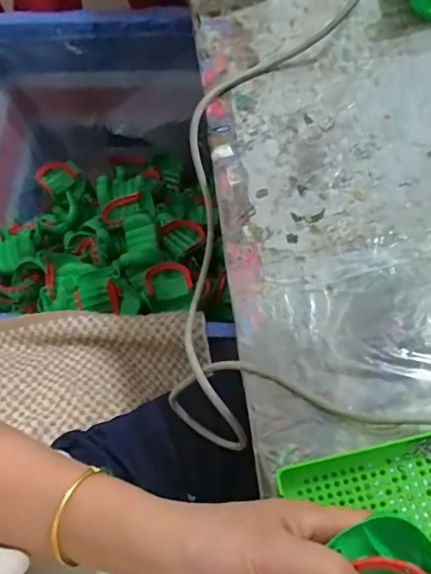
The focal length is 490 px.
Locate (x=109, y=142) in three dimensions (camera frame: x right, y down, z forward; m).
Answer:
(-0.233, -0.318, 1.135)

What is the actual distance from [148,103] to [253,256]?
0.705m

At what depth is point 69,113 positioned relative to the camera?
1092mm

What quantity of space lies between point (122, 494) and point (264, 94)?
0.391 meters

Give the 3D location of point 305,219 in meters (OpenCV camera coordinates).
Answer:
(0.082, -0.060, 0.450)

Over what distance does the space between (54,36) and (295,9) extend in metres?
0.569

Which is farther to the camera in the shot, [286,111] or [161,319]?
[161,319]

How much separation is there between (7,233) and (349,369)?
0.880 m

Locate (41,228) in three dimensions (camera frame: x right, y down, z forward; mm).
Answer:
(-371, -123, 1092)

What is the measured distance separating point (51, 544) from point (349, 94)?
0.455 m

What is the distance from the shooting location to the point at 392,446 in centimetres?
35.7

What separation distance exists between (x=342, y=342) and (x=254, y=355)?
0.245 ft

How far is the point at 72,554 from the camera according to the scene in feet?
0.920

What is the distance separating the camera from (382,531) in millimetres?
252

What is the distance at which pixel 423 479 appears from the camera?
0.347 m

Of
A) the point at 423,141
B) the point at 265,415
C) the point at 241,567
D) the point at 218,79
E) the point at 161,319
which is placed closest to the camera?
the point at 241,567

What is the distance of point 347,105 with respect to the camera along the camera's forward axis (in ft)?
1.590

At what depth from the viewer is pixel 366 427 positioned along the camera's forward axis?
1.217 ft

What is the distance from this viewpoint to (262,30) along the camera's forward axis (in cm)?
52.8

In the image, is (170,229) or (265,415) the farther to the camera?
(170,229)

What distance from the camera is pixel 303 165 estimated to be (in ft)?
1.537

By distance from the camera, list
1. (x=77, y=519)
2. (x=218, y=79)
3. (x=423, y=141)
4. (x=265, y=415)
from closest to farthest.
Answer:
(x=77, y=519), (x=265, y=415), (x=423, y=141), (x=218, y=79)

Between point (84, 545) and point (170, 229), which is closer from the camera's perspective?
point (84, 545)
